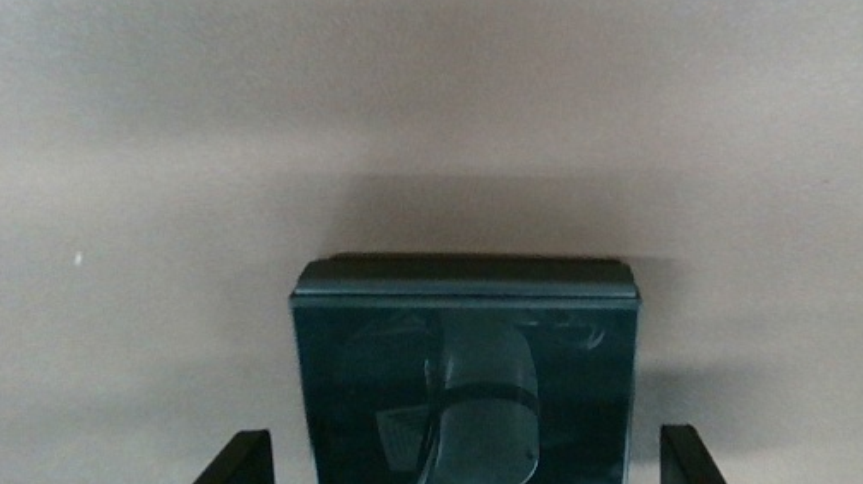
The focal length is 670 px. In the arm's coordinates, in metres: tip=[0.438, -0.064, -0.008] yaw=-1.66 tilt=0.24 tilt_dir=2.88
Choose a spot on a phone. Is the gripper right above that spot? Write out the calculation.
Phone: pixel (464, 416)
Where the gripper would land: (467, 440)
Gap right in the picture ≈ 0.002 m
Gap up in the picture ≈ 0.021 m
Picture right, in the arm's axes = (cos(yaw), sin(yaw)) = (cos(-1.66), sin(-1.66)) = (-0.089, -0.996)
Picture up, in the arm's axes = (-sin(yaw), cos(yaw)) = (0.996, -0.089)
Move = gap right * picture right + gap up * picture up = 0.002 * (-0.089, -0.996) + 0.021 * (0.996, -0.089) = (0.021, -0.004) m
Target = tip + move = (0.438, -0.064) + (0.021, -0.004) = (0.459, -0.068) m
Distance to move = sqrt(0.021^2 + (-0.004)^2) = 0.021 m
Lined up (within 0.02 m)? 0.021 >= 0.02, so no
